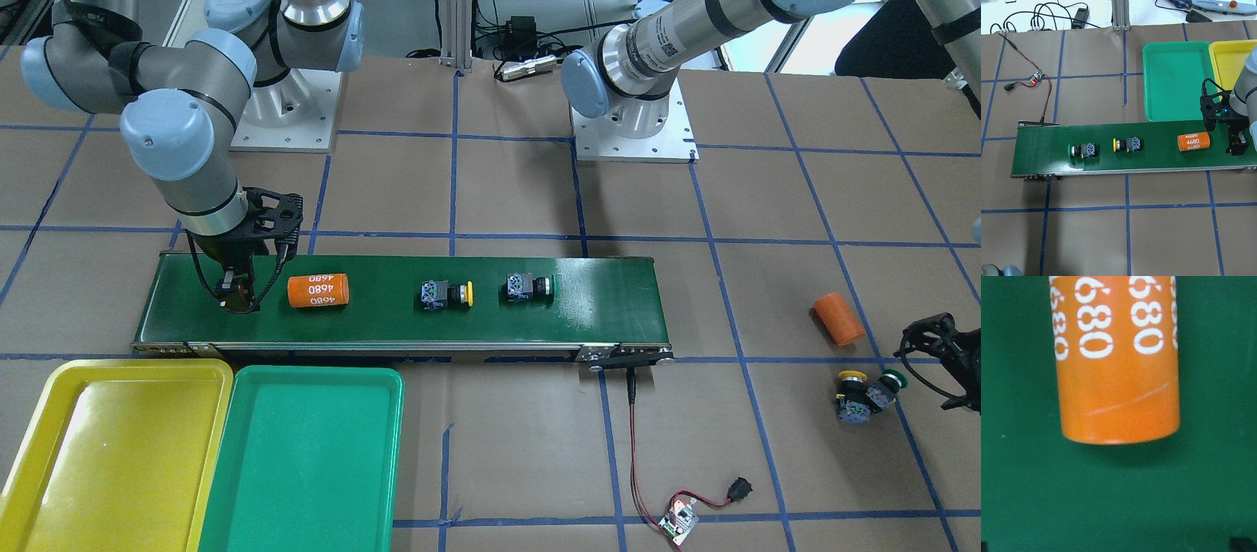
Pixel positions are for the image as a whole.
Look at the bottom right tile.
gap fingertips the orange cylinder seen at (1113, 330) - 9 centimeters
